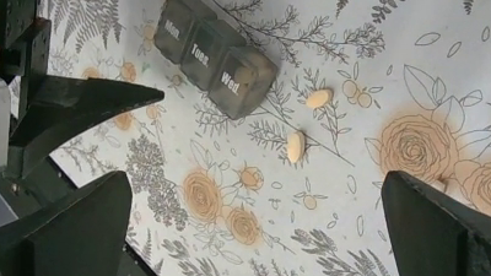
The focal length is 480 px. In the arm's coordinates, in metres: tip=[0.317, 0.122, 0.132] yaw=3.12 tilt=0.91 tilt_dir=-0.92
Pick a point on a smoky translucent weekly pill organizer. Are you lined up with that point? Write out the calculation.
Smoky translucent weekly pill organizer: pixel (214, 57)
Spot straight below the gripper: (408, 120)
Error right in the picture ≈ -0.113 m
Error up in the picture ≈ 0.030 m
Picture right, in the arm's axes = (cos(yaw), sin(yaw)) = (cos(3.12), sin(3.12)) = (-1.000, 0.022)
Picture up, in the arm's axes = (-sin(yaw), cos(yaw)) = (-0.022, -1.000)
Move = error right × picture right + error up × picture up = -0.113 × (-1.000, 0.022) + 0.030 × (-0.022, -1.000) = (0.112, -0.032) m
New position = tip + move = (0.317, 0.122) + (0.112, -0.032) = (0.429, 0.090) m
Distance to move = √(0.112² + (-0.032)²) = 0.116 m
Lined up (within 0.02 m)? 0.116 ≥ 0.02, so no
